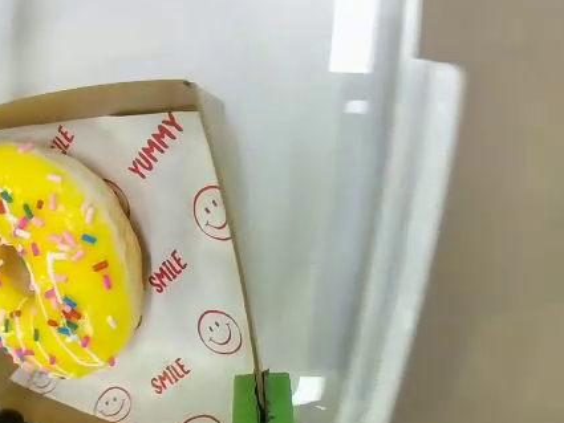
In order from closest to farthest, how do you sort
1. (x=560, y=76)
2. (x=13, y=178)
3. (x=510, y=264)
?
(x=13, y=178) < (x=560, y=76) < (x=510, y=264)

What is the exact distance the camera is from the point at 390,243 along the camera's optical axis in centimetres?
15.7

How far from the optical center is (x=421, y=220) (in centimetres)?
15.1

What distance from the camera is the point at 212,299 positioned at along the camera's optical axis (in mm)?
162

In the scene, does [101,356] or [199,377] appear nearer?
[101,356]

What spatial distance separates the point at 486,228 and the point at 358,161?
5.9 cm

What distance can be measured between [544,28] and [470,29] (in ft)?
0.102

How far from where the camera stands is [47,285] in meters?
0.142

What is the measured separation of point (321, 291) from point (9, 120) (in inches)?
5.25

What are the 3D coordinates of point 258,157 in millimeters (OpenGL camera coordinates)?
(-8, 19, -170)

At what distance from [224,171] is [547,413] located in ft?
0.620

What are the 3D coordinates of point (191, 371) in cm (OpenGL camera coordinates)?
(-3.4, -6.0, -17.1)

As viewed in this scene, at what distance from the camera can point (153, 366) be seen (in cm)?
17.5

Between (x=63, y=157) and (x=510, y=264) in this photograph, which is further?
(x=510, y=264)

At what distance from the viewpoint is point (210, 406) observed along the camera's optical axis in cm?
17.3

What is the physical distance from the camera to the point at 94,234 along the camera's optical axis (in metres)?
0.139

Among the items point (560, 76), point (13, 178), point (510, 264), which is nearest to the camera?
point (13, 178)

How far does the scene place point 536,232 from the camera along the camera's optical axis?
0.571 feet

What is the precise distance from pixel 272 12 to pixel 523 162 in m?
0.107

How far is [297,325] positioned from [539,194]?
0.109 meters

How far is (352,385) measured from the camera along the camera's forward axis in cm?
17.4

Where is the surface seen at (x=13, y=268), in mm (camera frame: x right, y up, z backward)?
(-97, -19, -154)

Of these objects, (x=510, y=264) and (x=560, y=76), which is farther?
(x=510, y=264)
